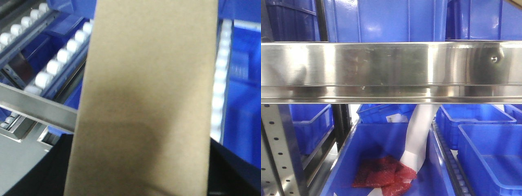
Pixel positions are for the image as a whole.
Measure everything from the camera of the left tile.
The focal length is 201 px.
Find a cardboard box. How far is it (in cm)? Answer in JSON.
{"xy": [151, 81], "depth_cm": 7.6}
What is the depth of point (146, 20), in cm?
8.4
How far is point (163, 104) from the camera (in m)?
0.076
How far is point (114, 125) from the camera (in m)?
0.077
